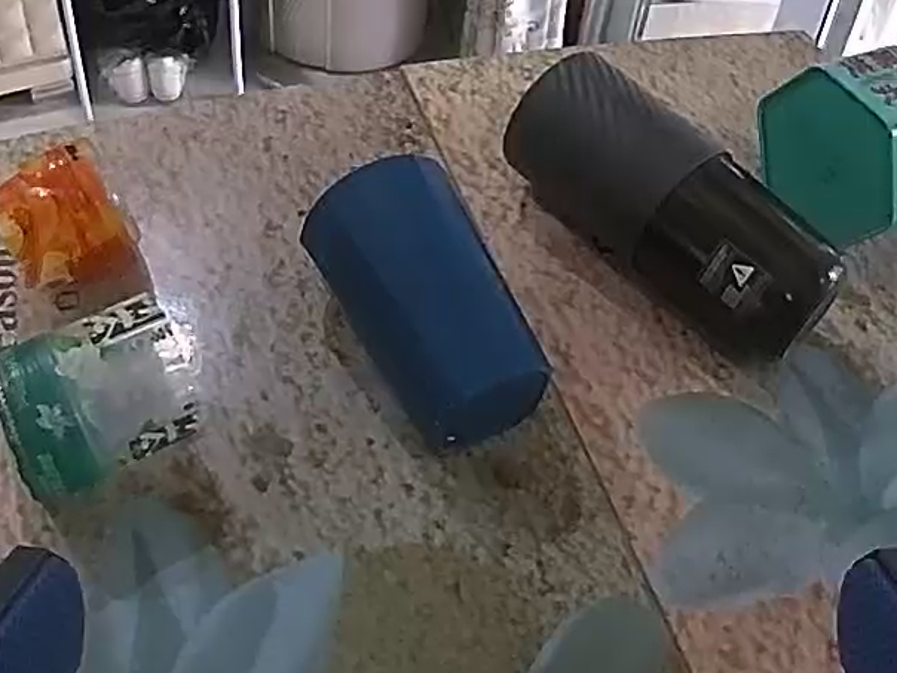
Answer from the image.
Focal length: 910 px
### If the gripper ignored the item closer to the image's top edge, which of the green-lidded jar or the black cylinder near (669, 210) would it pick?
the green-lidded jar

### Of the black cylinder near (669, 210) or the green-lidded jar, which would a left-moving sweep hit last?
the green-lidded jar

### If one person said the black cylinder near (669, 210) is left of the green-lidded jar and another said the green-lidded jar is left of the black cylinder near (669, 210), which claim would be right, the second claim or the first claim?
the second claim

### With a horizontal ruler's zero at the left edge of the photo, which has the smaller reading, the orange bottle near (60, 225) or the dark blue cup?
the orange bottle

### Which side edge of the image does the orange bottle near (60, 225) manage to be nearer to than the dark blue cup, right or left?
left

